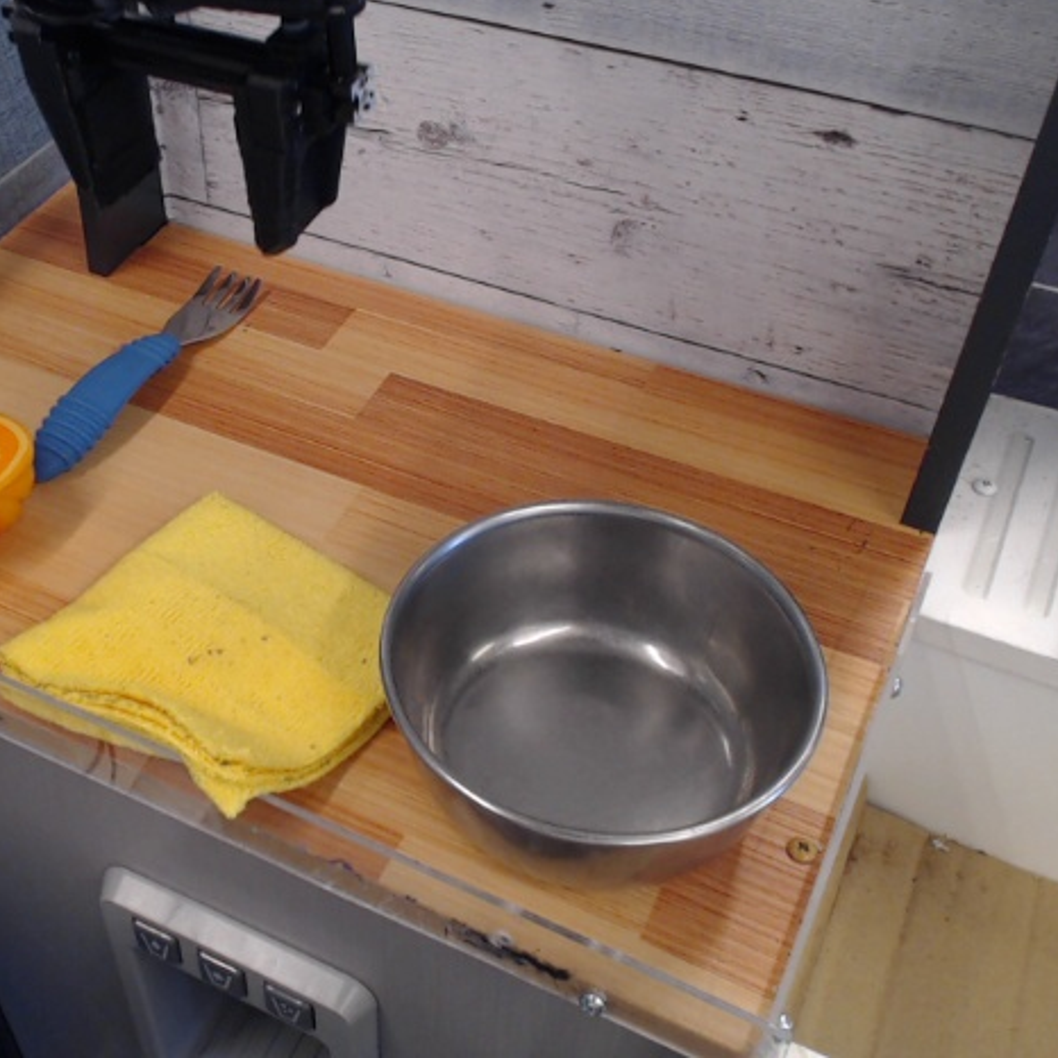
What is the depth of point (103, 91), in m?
0.355
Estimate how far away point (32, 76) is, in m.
0.342
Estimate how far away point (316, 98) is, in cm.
31.1
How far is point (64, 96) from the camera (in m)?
0.341
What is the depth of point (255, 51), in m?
0.319
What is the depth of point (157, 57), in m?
0.329
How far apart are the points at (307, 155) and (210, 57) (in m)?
0.033
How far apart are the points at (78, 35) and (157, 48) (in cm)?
2.4
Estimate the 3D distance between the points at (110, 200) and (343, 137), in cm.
7.0
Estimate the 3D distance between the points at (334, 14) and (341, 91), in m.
0.018
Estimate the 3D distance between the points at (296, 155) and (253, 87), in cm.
1.9
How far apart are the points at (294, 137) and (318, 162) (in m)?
0.031
